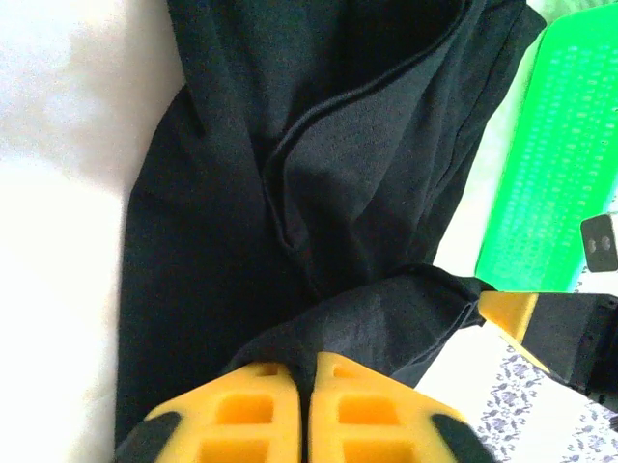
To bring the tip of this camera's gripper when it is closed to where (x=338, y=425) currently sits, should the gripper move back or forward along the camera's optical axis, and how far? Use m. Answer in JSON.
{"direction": "back", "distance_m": 0.033}

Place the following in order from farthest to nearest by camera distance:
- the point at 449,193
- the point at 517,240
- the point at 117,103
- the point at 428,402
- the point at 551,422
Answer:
the point at 551,422, the point at 517,240, the point at 449,193, the point at 117,103, the point at 428,402

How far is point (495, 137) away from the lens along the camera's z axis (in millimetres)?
365

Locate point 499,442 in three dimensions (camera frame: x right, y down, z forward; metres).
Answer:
(0.372, 0.392, 0.708)

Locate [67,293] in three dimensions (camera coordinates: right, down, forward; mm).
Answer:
(-66, 17, 106)

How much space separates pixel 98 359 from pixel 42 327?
0.072 feet

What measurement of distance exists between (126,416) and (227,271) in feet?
0.197

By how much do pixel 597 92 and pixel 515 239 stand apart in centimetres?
15.7

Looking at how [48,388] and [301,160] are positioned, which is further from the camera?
[301,160]

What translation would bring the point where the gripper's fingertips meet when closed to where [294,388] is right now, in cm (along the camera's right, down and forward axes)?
(-0.2, -0.5, -2.1)

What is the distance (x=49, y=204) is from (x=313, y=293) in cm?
10.4

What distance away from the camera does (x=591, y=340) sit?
0.782ft

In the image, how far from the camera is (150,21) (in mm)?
100

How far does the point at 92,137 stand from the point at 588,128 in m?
0.407

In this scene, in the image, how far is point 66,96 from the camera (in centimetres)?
9.1

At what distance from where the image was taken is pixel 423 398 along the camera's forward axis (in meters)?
0.069

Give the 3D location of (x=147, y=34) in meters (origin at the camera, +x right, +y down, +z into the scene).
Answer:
(-0.042, -0.054, 0.101)

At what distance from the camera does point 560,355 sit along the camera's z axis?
0.239m

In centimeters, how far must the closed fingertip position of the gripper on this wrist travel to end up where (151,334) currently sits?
6.2

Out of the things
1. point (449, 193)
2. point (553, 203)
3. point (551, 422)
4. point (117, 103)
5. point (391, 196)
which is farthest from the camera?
point (551, 422)

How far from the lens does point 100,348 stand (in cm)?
11.9

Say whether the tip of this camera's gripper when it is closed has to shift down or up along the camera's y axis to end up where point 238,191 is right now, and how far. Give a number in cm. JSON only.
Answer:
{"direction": "up", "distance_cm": 4.9}

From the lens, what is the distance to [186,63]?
107 mm

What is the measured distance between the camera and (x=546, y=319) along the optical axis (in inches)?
9.58

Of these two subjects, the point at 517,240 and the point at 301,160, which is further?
the point at 517,240

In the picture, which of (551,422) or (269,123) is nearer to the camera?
(269,123)
